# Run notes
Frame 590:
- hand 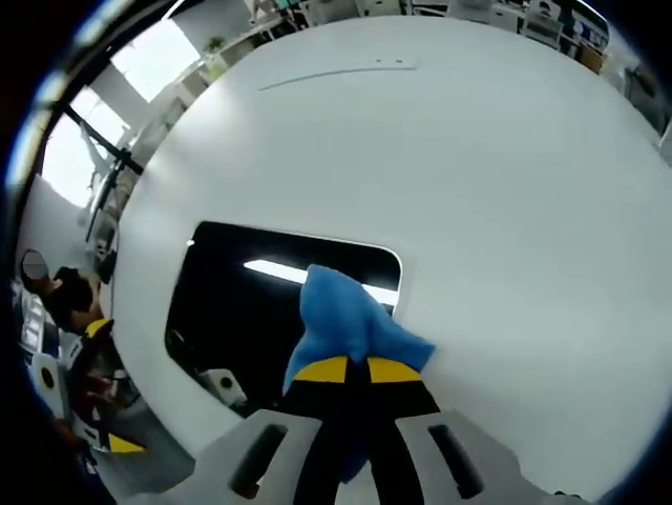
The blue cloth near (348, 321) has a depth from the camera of 116 millimetres.
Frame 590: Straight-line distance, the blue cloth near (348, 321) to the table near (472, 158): 171 millimetres.
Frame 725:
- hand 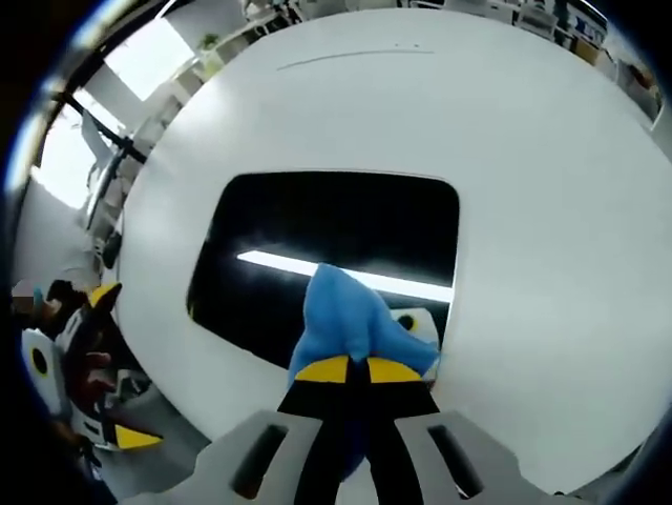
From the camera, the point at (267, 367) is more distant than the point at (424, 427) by 95 millimetres.
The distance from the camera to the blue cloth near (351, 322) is 115 millimetres.
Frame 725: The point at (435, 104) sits 183 millimetres from the camera.
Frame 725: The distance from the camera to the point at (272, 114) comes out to 244 millimetres.
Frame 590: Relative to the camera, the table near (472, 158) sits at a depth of 160 millimetres.
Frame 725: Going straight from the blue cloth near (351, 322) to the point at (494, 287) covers 97 millimetres.
